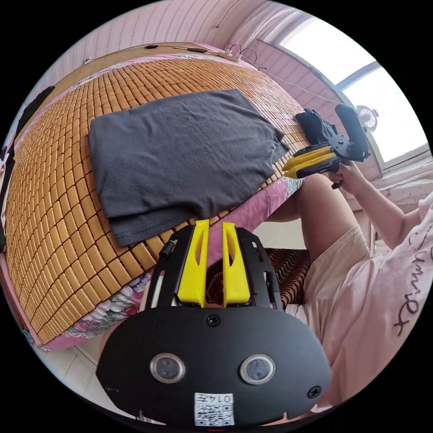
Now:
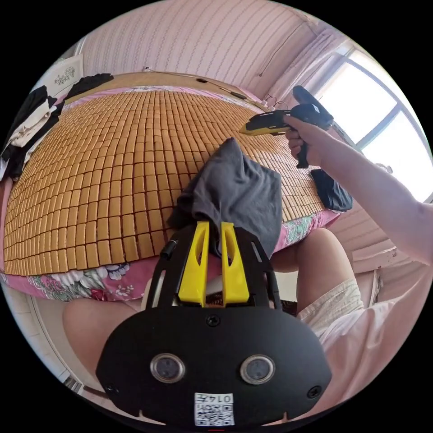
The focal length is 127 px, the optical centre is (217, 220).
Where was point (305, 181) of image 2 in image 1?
[291, 126]
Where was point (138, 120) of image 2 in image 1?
[93, 111]
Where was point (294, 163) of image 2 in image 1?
[277, 109]
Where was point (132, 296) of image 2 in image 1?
hidden
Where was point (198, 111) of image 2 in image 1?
[157, 76]
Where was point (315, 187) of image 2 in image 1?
[303, 132]
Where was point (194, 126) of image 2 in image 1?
[158, 93]
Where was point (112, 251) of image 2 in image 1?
[127, 267]
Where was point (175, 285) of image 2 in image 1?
on the gripper
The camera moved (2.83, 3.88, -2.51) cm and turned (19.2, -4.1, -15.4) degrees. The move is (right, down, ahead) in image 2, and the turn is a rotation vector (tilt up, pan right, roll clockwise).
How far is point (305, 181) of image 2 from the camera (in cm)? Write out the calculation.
In image 1: (291, 126)
Lens distortion: too large to triangulate
Estimated depth ≈ 61.8 cm
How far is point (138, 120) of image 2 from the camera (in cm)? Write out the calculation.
In image 1: (93, 111)
Lens distortion: too large to triangulate
Estimated depth ≈ 36.1 cm
